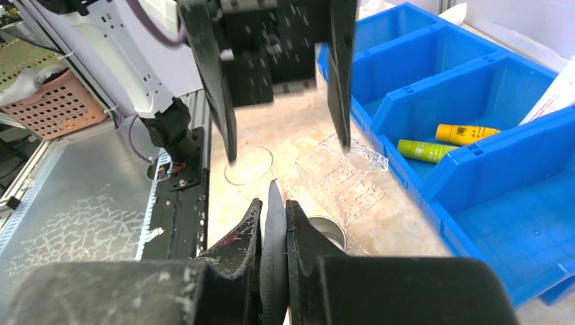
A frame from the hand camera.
The distance between the lens and point (36, 59) is 0.76 metres.
Measured from the camera, the closer of point (497, 240) and point (192, 254) is point (497, 240).
Point (537, 116) sits 0.39 metres from the camera.
The distance from the camera to point (479, 227) is 0.39 metres.
